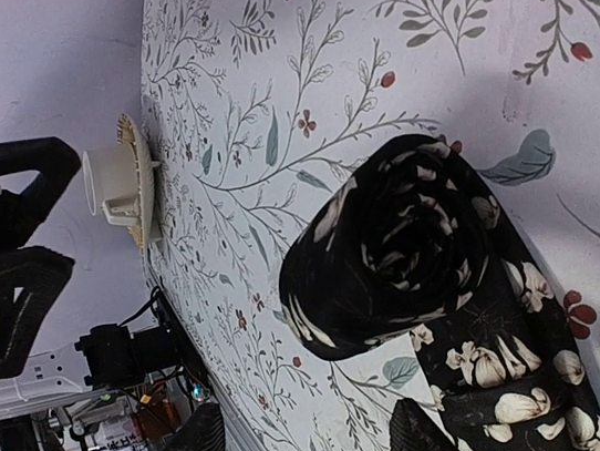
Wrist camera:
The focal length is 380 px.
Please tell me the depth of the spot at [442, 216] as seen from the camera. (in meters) 0.12 m
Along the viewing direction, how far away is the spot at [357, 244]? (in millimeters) 90 mm
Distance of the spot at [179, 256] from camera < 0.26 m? No
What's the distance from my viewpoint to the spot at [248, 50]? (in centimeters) 22 cm
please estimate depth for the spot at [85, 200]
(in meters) 0.58 m
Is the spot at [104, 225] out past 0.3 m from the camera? Yes
